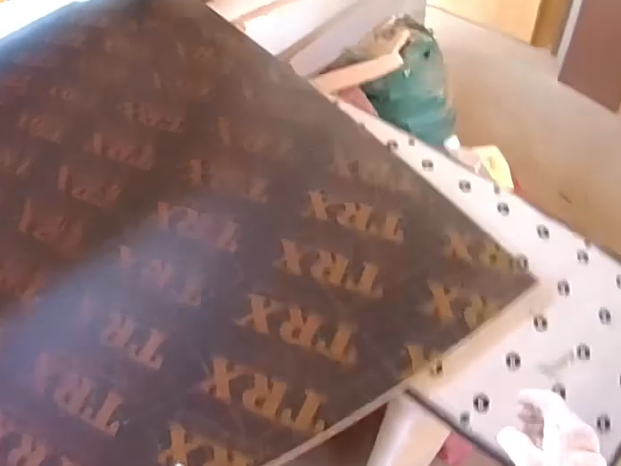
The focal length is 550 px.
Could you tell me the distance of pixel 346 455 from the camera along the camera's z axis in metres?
1.366

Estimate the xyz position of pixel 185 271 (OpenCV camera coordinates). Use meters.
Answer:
(-0.178, 0.056, 0.769)

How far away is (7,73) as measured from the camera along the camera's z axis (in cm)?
116.8

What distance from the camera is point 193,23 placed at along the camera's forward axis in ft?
4.144

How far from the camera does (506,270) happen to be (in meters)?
0.758

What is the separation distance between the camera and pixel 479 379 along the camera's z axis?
2.163 ft

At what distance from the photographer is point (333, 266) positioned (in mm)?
768

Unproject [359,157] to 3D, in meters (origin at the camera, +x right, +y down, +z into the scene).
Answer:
(0.082, -0.125, 0.913)

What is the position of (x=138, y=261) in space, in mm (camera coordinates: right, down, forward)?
(-252, 45, 781)

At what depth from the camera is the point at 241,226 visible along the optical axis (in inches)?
32.37

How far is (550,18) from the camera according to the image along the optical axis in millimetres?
2903

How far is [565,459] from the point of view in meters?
0.449
